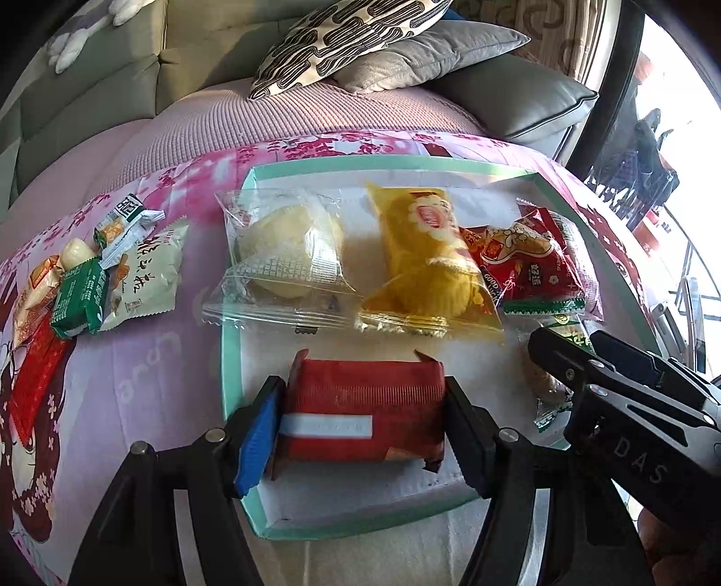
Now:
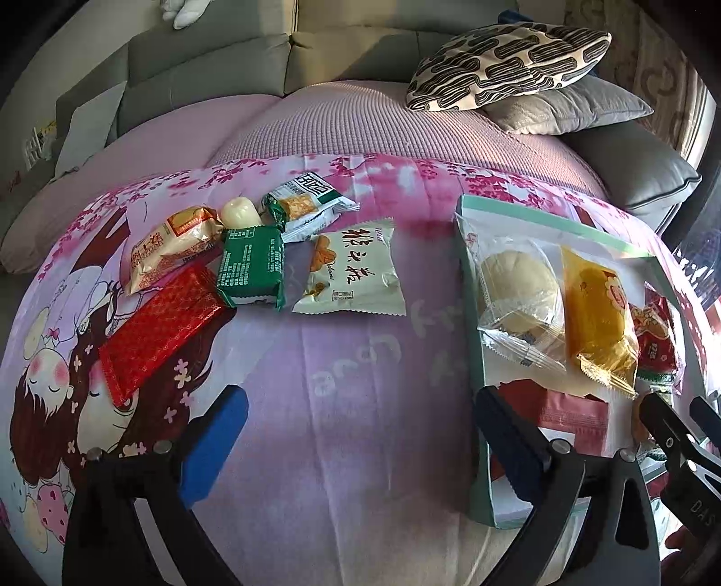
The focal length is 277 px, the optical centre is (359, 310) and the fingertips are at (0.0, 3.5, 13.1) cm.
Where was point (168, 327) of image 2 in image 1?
[39, 369]
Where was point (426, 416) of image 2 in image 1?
[204, 408]
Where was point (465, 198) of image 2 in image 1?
[258, 169]
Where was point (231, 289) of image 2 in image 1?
[59, 324]
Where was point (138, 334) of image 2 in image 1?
[25, 382]
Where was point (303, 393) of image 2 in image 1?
[114, 402]
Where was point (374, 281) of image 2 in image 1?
[155, 284]
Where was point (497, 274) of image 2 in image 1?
[243, 239]
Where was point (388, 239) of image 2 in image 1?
[178, 238]
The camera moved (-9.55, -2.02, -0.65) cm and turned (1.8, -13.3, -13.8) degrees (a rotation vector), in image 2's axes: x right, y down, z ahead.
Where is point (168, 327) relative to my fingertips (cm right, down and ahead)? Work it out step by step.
In image 1: (39, 369)
Lens distortion: too large to triangulate
Estimated depth ≈ 15.8 cm
Right of the camera ≈ -13.1 cm
Down from the camera ≈ 1.1 cm
Offset = (right, down, depth) − fingertips = (-13.1, 1.1, 15.8) − (0.0, 3.5, 13.1) = (-13.1, -2.4, 2.7) cm
Between the fingers? no
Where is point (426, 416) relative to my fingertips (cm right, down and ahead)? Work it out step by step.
In image 1: (204, 408)
Lens distortion: too large to triangulate
Estimated depth ≈ 14.0 cm
Right of the camera ≈ 3.7 cm
Down from the camera ≈ 5.8 cm
Offset = (right, down, depth) − fingertips = (3.7, 5.8, 14.0) − (0.0, 3.5, 13.1) = (3.7, 2.3, 0.9) cm
Between the fingers? no
